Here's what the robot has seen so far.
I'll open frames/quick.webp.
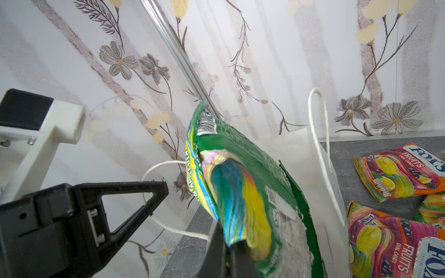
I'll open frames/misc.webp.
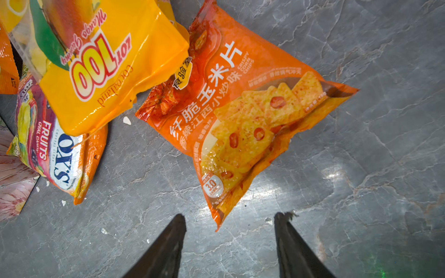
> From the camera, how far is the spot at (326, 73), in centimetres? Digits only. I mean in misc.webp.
13.2
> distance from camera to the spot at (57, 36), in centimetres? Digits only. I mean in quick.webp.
37.0
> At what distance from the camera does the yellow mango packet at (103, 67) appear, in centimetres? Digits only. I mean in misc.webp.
12.4
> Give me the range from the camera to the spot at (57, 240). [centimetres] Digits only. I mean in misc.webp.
25.7
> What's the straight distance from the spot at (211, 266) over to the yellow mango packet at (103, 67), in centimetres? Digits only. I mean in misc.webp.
21.5
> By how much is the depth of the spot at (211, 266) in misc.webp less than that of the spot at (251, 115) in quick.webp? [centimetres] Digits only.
48.0
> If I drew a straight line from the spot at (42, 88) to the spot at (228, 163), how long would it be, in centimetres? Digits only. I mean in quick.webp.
49.5
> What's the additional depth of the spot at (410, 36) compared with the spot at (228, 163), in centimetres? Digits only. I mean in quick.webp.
25.3
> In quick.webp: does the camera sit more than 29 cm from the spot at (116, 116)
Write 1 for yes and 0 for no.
1
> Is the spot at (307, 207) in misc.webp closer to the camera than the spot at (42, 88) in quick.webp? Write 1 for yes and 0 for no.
1
